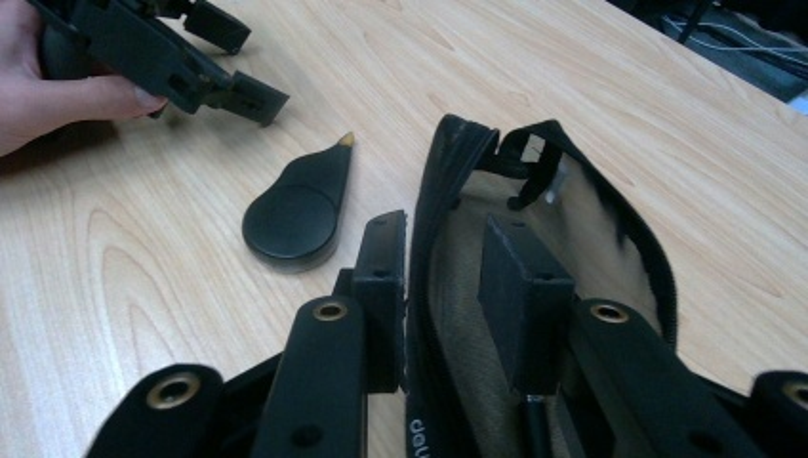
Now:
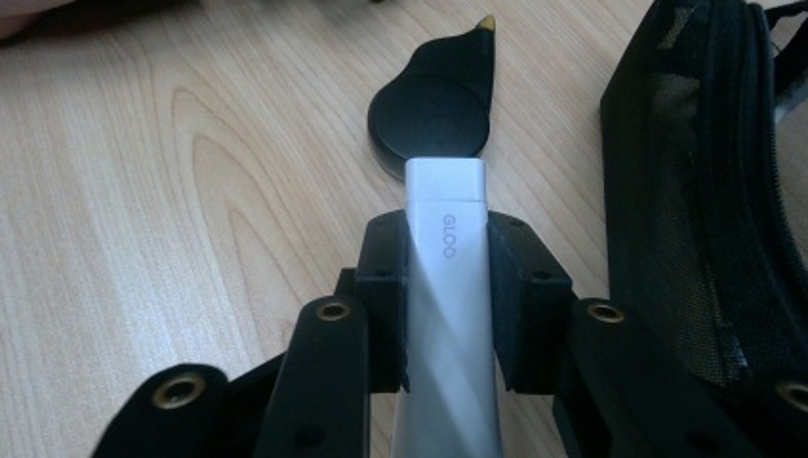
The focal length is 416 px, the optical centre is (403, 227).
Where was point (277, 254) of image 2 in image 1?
[167, 338]
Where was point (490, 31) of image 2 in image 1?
[348, 146]
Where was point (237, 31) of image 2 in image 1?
[148, 159]
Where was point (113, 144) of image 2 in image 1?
[35, 260]
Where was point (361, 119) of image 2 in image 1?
[241, 223]
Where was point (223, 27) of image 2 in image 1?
[137, 157]
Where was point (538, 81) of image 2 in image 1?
[390, 179]
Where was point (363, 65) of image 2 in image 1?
[248, 179]
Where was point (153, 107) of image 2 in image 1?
[72, 227]
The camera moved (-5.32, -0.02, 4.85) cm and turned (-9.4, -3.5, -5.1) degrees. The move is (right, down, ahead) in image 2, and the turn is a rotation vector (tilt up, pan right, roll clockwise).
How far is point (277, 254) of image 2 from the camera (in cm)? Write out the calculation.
In image 1: (167, 338)
Lens distortion: small
Corrected for the turn = (167, 338) rotated by (9.4, 3.5, 5.1) degrees = (199, 246)
Parallax in x = 199 - 277 = -78 px
Pixels from centre = 199 - 403 = -204 px
Depth = (focal length × move right - pixels from centre × move ahead) / parallax = (416 × (-5.32) - (-204) × 4.85) / (-78) = (-2213.12 - (-989.4)) / (-78) = -1223.72 / (-78) = 15.7 cm
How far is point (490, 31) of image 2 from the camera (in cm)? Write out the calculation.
In image 1: (348, 146)
Lens distortion: small
Corrected for the turn = (348, 146) rotated by (9.4, 3.5, 5.1) degrees = (383, 69)
Parallax in x = 383 - 490 = -107 px
Pixels from centre = 383 - 403 = -20 px
Depth = (focal length × move right - pixels from centre × move ahead) / parallax = (416 × (-5.32) - (-20) × 4.85) / (-107) = (-2213.12 - (-97)) / (-107) = -2116.12 / (-107) = 19.8 cm
